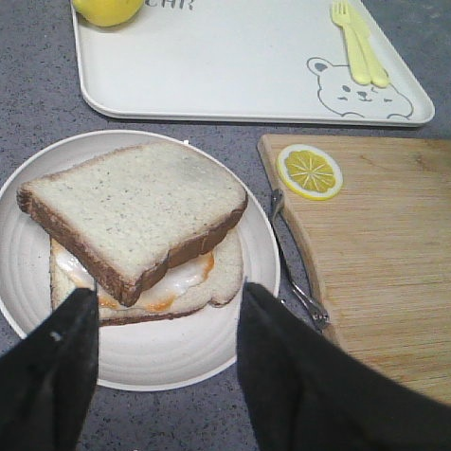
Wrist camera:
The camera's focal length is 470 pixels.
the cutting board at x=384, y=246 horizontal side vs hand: right
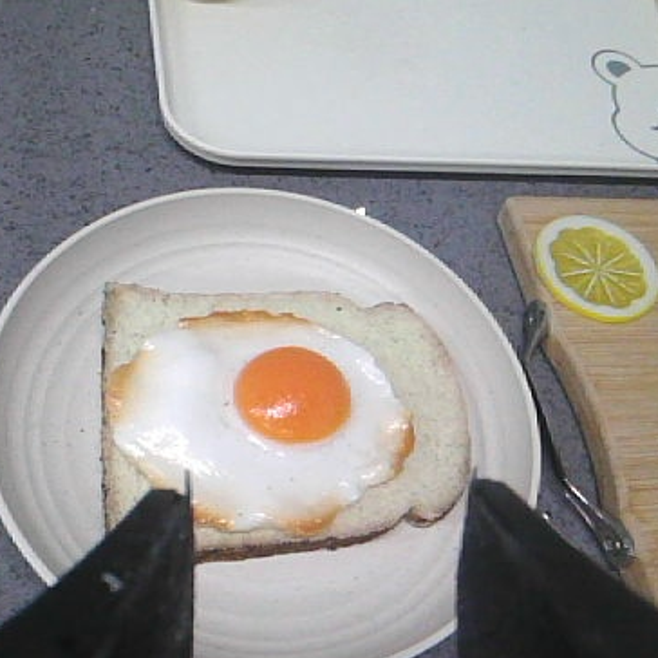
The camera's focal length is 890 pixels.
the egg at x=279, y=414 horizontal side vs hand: left
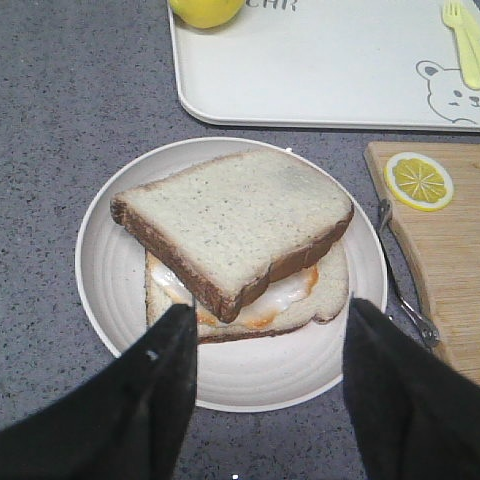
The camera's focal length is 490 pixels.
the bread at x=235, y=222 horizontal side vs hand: left
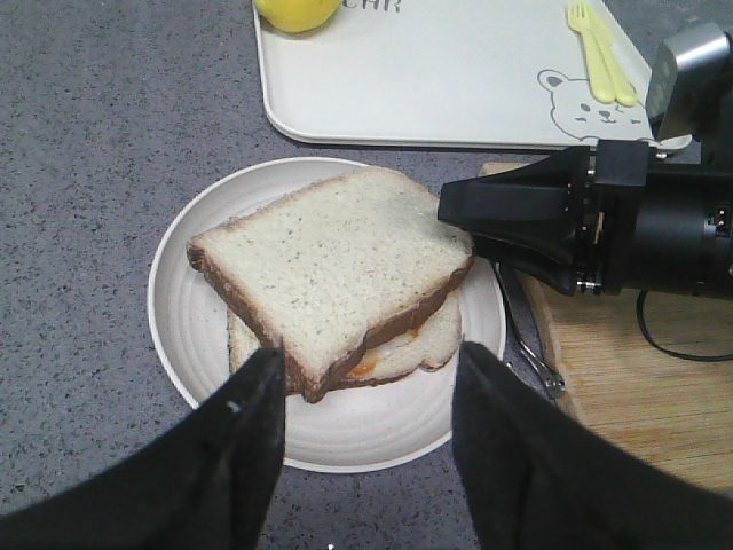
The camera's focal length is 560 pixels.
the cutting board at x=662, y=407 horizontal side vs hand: right
